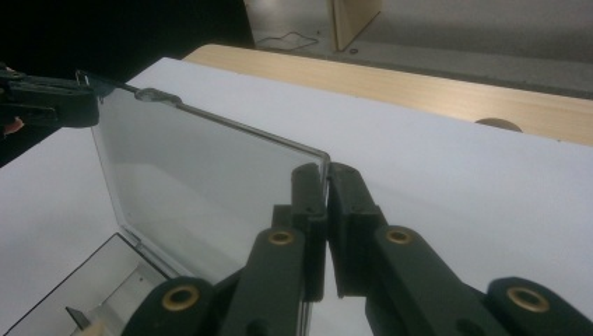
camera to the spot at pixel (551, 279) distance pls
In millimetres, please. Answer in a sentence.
The spot at pixel (551, 279) has a depth from the camera of 204mm.

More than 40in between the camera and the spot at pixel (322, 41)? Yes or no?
yes

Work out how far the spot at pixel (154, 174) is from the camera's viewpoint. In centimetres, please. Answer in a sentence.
The z-distance from the camera to the spot at pixel (154, 174) is 21.4cm.

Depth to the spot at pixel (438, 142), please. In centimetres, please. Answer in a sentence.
The estimated depth of the spot at pixel (438, 142) from the camera is 30.5cm.

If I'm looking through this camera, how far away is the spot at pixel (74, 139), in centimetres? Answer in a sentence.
The spot at pixel (74, 139) appears at a camera distance of 43.8cm.

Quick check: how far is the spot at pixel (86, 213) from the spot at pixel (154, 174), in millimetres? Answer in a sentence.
Measured point to point, the spot at pixel (86, 213) and the spot at pixel (154, 174) are 181mm apart.

